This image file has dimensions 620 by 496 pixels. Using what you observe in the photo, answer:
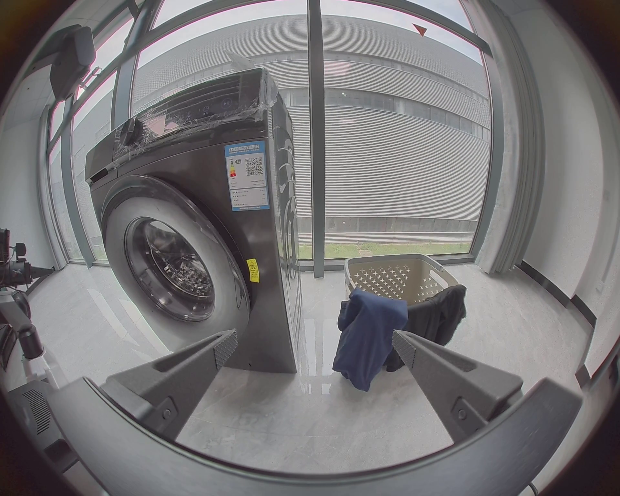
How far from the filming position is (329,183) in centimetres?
99.4

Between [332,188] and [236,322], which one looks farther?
[332,188]

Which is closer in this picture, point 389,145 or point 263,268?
point 263,268

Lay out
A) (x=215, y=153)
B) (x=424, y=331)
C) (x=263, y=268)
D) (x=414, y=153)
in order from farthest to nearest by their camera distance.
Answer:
(x=414, y=153) → (x=424, y=331) → (x=263, y=268) → (x=215, y=153)

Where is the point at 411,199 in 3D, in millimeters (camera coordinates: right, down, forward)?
(703, -335, 1039)

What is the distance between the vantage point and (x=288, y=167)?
40.3 centimetres

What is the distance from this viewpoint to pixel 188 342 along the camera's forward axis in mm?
459

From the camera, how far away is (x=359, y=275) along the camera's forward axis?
0.65 m

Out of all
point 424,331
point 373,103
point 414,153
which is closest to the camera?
point 424,331

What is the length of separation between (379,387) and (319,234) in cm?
79.0

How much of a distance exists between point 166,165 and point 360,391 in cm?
81.8

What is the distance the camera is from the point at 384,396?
0.43 metres

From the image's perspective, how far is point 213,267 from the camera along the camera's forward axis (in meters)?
0.29

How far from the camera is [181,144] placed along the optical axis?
211mm

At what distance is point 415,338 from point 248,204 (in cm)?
27.6

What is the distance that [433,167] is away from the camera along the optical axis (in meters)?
0.94

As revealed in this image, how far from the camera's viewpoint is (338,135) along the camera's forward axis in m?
0.87

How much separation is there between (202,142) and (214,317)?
14.96 inches

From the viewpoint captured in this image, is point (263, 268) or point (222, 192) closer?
point (222, 192)

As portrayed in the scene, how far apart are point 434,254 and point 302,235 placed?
44.43 inches

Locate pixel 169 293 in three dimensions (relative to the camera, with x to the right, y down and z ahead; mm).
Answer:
(-448, 143, 425)

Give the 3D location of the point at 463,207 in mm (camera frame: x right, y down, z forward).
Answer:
(1244, -330, 1055)

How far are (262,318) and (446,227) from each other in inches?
57.96
